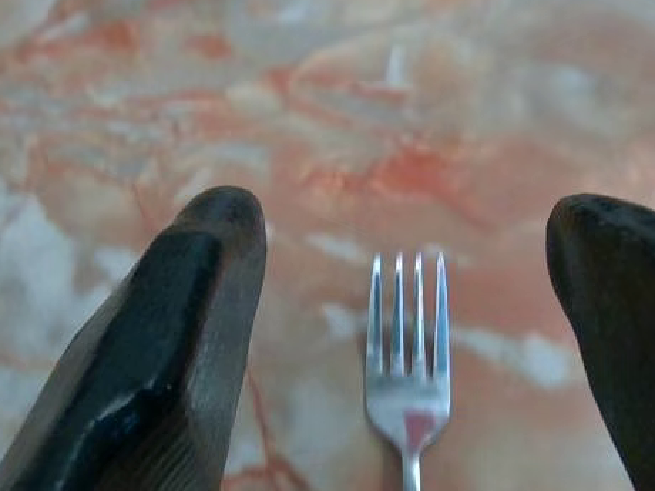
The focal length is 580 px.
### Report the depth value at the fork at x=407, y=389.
Approximately 145 millimeters.

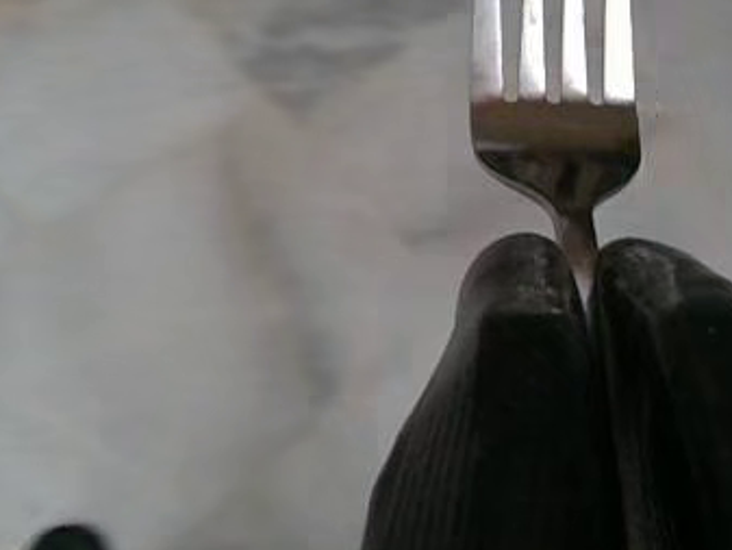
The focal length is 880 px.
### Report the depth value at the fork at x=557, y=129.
Approximately 112 millimeters.

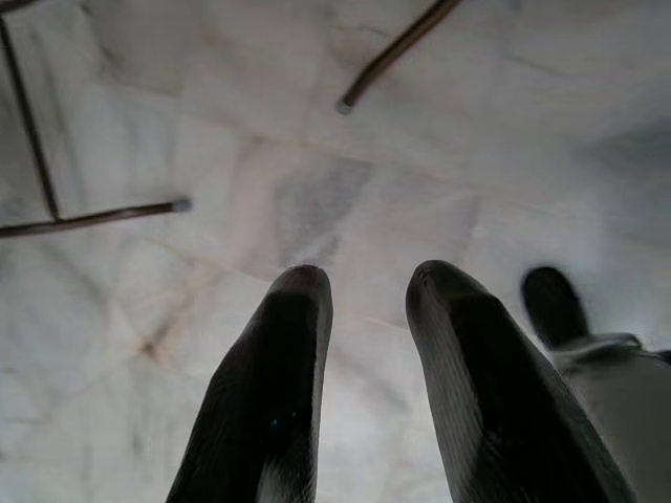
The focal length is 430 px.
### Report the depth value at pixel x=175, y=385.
Approximately 884 millimeters.

